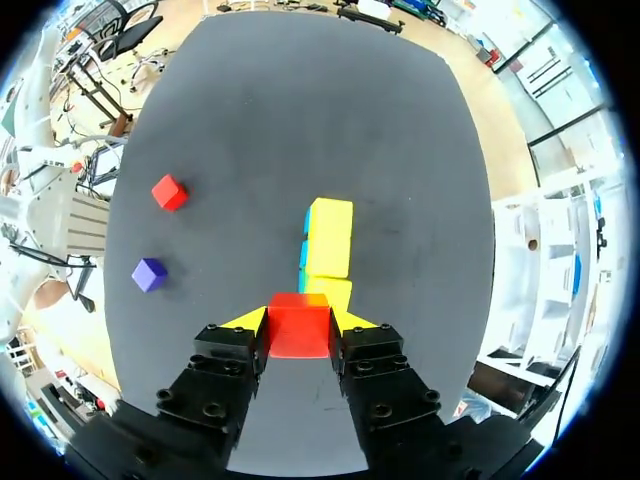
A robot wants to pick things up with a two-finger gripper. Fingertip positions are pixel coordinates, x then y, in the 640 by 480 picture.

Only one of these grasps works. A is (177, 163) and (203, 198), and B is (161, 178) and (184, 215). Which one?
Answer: B

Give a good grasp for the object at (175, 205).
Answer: [[159, 209], [187, 180]]

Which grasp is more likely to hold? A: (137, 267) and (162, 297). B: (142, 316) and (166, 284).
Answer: A

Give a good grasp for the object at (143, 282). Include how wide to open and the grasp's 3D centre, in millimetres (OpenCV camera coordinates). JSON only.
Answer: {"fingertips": [[144, 295], [170, 260]], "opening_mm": 68, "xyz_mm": [-188, 57, 212]}

